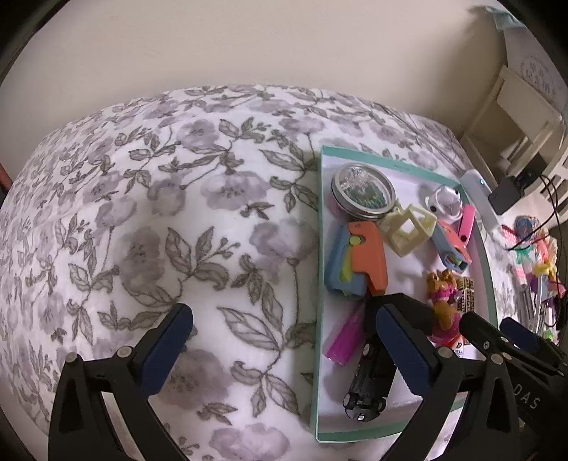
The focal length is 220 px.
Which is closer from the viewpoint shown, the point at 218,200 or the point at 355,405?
the point at 355,405

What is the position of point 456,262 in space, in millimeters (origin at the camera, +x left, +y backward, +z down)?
(-181, -175, 20)

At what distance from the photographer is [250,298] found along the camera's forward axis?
184 mm

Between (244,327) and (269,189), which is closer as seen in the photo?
(244,327)

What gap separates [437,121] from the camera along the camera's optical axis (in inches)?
15.57

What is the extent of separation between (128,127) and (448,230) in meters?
0.532

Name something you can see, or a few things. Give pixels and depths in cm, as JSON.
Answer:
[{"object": "magenta tube", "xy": [346, 337], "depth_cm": 16.3}, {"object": "black toy car", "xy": [366, 387], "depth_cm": 12.7}]

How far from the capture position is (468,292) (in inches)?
7.04

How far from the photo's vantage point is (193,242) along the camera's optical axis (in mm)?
202

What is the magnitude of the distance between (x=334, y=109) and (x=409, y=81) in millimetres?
224

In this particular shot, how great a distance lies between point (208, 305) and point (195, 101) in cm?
36.3

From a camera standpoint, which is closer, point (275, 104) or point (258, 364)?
point (258, 364)

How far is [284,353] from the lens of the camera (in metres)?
0.165

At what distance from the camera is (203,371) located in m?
0.152

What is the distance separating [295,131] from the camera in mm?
287

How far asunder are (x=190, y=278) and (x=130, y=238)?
92mm

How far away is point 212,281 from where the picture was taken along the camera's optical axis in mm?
187

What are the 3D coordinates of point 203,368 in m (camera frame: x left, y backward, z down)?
(0.067, -0.153, 0.105)
